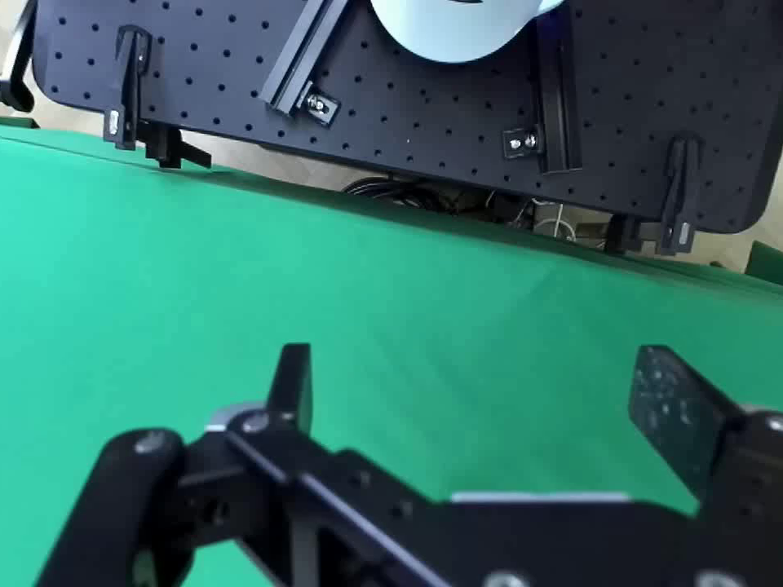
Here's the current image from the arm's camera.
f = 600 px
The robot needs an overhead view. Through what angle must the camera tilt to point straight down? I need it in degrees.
8 deg
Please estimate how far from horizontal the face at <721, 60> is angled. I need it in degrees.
2 deg
